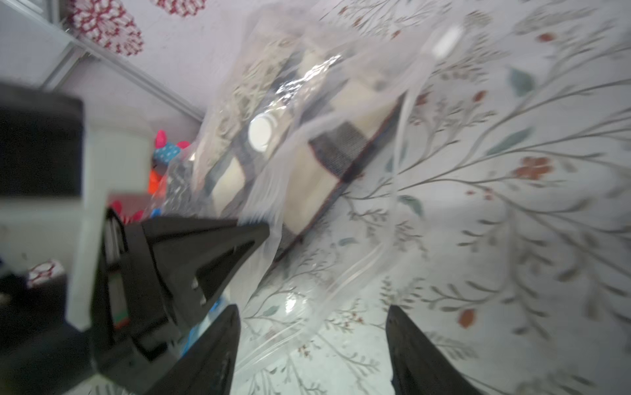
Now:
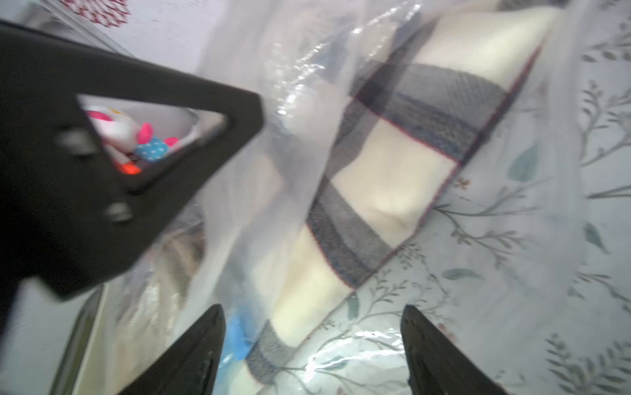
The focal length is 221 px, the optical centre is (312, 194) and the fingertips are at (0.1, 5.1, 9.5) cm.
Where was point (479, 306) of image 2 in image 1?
[353, 263]
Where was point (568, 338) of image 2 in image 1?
[393, 278]
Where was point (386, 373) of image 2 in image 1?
[298, 313]
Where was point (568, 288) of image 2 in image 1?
[399, 246]
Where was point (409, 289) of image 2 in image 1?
[319, 255]
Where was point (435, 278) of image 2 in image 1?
[334, 246]
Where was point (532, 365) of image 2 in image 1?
[372, 297]
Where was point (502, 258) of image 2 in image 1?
[371, 228]
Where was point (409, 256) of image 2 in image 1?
[322, 231]
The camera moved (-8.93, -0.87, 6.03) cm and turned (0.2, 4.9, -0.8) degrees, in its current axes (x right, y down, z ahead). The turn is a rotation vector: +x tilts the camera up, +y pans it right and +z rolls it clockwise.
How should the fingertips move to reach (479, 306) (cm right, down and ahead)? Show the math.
In image 1: (353, 263)
Lens distortion: small
Corrected for the turn = (353, 263) rotated by (-0.2, -4.9, 0.8) degrees = (333, 263)
Parallax in x = 333 - 479 = -146 px
Pixels from centre = 333 - 312 = 21 px
Depth = (focal length * move right - pixels from centre * move ahead) / parallax = (221 * (-8.93) - 21 * 6.03) / (-146) = (-1973.53 - 126.63) / (-146) = -2100.16 / (-146) = 14.4 cm
Right of the camera ~ 10.9 cm
Down from the camera ~ 6.9 cm
From the fingertips = (right, down, depth) - fingertips = (10.9, 6.9, 14.4) - (0.1, 5.1, 9.5) = (10.8, 1.8, 4.9) cm
If I closed now, would that point be between the fingertips? no
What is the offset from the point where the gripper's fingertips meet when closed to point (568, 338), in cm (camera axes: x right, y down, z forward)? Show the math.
In image 1: (393, 278)
Lens distortion: small
Corrected for the turn = (393, 278) rotated by (-0.2, -4.9, 0.8) degrees = (371, 278)
Parallax in x = 371 - 568 = -197 px
Pixels from centre = 371 - 312 = 59 px
Depth = (focal length * move right - pixels from centre * move ahead) / parallax = (221 * (-8.93) - 59 * 6.03) / (-197) = (-1973.53 - 355.77) / (-197) = -2329.3 / (-197) = 11.8 cm
Right of the camera ~ 13.7 cm
Down from the camera ~ 7.2 cm
From the fingertips = (right, down, depth) - fingertips = (13.7, 7.2, 11.8) - (0.1, 5.1, 9.5) = (13.6, 2.1, 2.3) cm
If I closed now, would that point be between the fingertips? no
